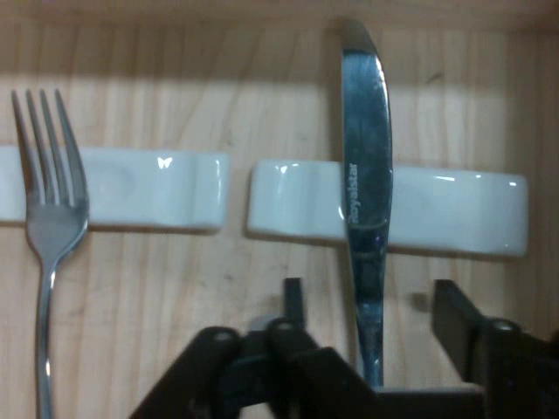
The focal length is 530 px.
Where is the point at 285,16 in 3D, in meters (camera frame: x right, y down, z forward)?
(0.002, -0.080, 0.221)

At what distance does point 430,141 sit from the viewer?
0.22 meters

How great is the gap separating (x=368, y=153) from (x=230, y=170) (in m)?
0.06

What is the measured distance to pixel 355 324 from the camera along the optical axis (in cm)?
21.5

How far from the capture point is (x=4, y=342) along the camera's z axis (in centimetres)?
22.6

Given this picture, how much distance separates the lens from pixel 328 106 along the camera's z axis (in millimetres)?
224

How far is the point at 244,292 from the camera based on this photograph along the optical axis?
22.0cm

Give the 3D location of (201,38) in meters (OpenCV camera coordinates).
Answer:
(-0.034, -0.074, 0.231)

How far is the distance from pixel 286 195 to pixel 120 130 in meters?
0.08

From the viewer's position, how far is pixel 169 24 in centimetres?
23.2

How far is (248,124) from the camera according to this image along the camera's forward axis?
226 millimetres

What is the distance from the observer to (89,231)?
8.91 inches

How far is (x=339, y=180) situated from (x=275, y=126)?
0.04 metres

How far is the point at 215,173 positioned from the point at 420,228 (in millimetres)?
86

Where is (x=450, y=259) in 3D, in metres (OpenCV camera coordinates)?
(0.069, 0.021, 0.215)

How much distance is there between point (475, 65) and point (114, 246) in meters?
0.17

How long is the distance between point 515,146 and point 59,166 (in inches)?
7.40

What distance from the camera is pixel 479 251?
0.686ft
